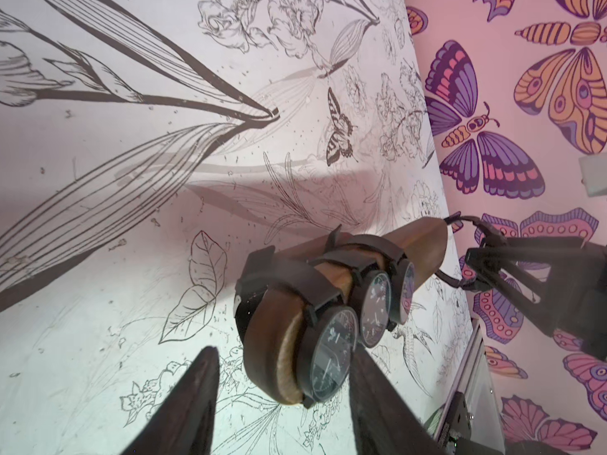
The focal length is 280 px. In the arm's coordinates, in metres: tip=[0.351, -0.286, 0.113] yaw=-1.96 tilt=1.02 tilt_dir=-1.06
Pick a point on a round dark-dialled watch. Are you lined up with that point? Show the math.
Round dark-dialled watch: pixel (371, 291)
Spot straight below the gripper: (163, 330)
Offset right in the image ≈ 0.070 m
Offset up in the image ≈ 0.020 m
Image right, in the arm's axes = (cos(yaw), sin(yaw)) = (cos(-1.96), sin(-1.96)) = (-0.379, -0.925)
Image up, in the arm's axes = (-sin(yaw), cos(yaw)) = (0.925, -0.379)
Move = offset right · image right + offset up · image up = 0.070 · (-0.379, -0.925) + 0.020 · (0.925, -0.379) = (-0.008, -0.072) m
New position = tip + move = (0.351, -0.286) + (-0.008, -0.072) = (0.343, -0.358) m
Distance to move = √((-0.008)² + (-0.072)²) = 0.072 m
Lined up (within 0.02 m)? 0.072 ≥ 0.02, so no
